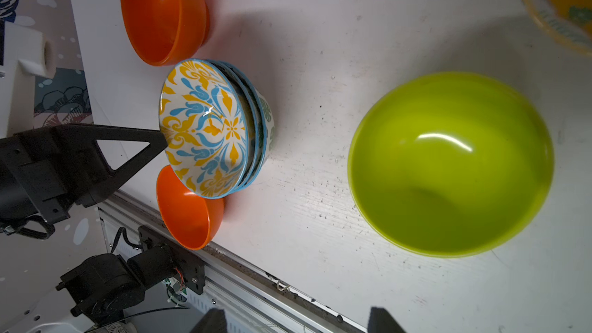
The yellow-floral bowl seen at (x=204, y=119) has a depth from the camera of 256 millimetres.
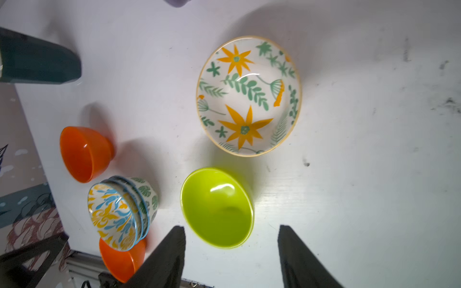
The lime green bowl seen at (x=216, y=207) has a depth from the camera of 265 millimetres.
